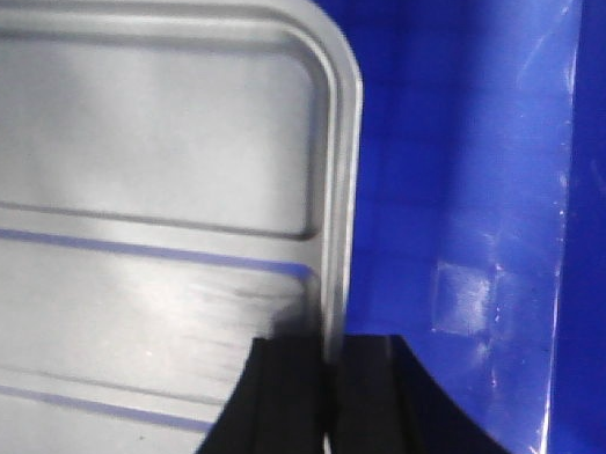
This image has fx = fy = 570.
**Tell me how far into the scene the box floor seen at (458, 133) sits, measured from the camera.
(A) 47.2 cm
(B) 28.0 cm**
B

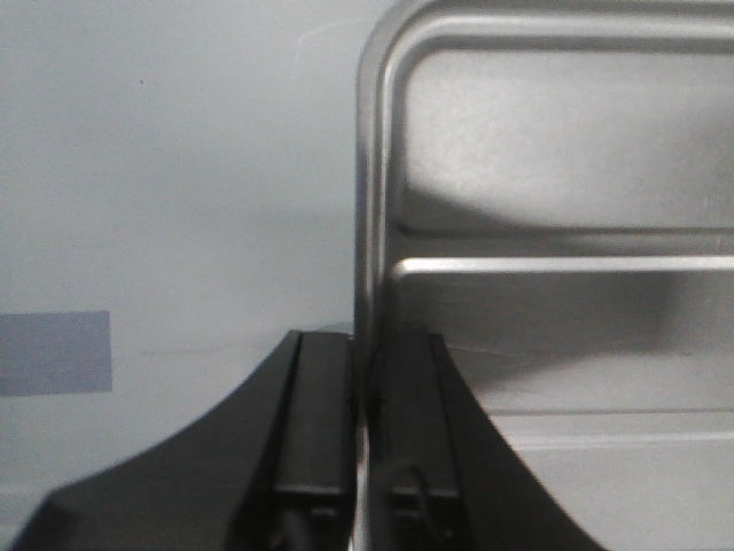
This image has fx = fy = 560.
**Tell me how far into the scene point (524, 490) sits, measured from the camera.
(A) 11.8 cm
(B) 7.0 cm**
B

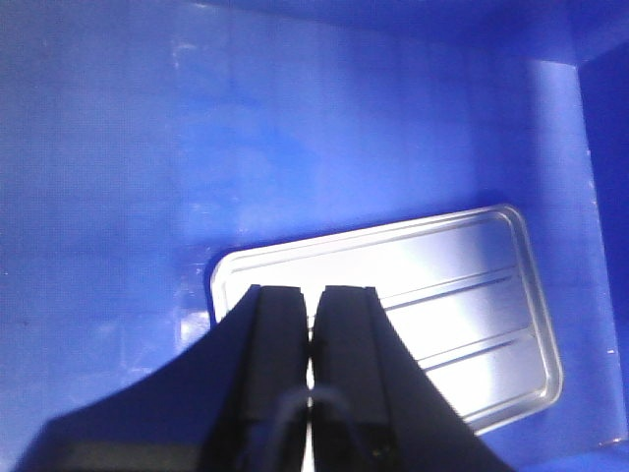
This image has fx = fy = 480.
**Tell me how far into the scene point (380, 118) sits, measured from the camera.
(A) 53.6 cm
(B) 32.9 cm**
B

